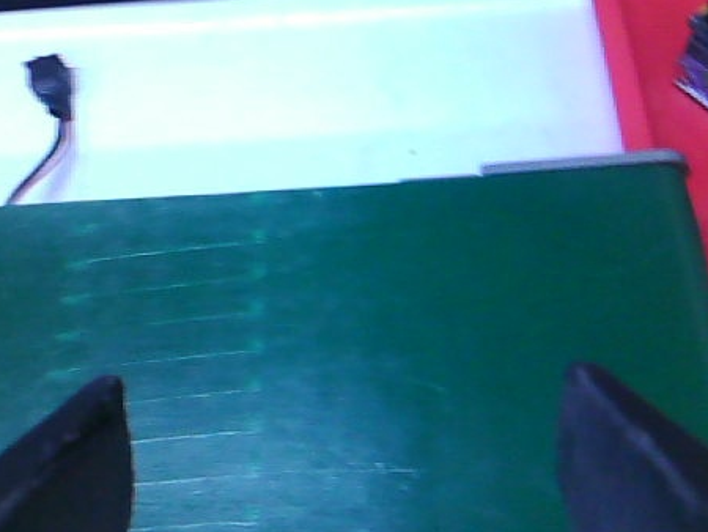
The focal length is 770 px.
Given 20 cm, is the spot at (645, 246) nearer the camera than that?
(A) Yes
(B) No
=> B
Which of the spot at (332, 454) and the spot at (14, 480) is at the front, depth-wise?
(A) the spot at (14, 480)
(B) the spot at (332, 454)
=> A
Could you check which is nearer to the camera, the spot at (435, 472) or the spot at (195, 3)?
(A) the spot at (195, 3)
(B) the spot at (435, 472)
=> B
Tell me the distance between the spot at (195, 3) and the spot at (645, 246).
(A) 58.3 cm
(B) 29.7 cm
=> B
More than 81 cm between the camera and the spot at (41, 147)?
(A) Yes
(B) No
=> B
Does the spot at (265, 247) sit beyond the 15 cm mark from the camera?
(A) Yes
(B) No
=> A
